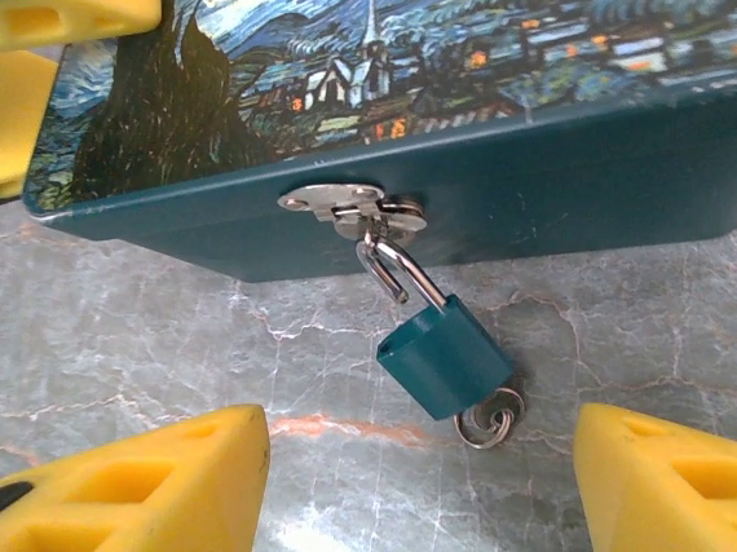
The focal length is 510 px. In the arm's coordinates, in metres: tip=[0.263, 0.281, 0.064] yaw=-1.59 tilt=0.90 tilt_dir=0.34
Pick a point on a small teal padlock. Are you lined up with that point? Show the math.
Small teal padlock: at (441, 354)
Where the gripper would land, going straight down: (493, 428)
Offset right in the image ≈ -0.003 m
Offset up in the image ≈ 0.016 m
Image right, in the arm's axes = (cos(yaw), sin(yaw)) = (cos(-1.59), sin(-1.59)) = (-0.019, -1.000)
Image up, in the arm's axes = (-sin(yaw), cos(yaw)) = (1.000, -0.019)
Move = offset right · image right + offset up · image up = -0.003 · (-0.019, -1.000) + 0.016 · (1.000, -0.019) = (0.016, 0.003) m
Target = tip + move = (0.263, 0.281) + (0.016, 0.003) = (0.279, 0.284) m
Length of the move = √(0.016² + 0.003²) = 0.016 m
Lined up (within 0.02 m)? 0.016 < 0.02, so yes
